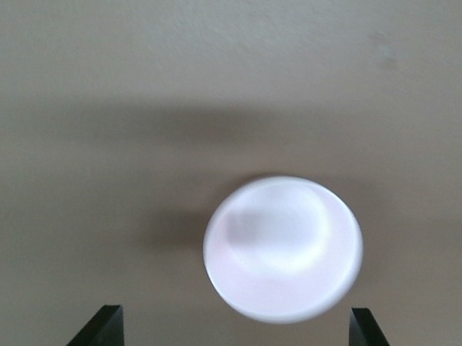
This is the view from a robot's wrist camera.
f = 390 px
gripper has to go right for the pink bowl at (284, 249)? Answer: yes
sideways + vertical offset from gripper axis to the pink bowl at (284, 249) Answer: right by 1.2 inches, then down by 1.0 inches
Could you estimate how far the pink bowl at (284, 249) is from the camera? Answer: about 13.7 inches
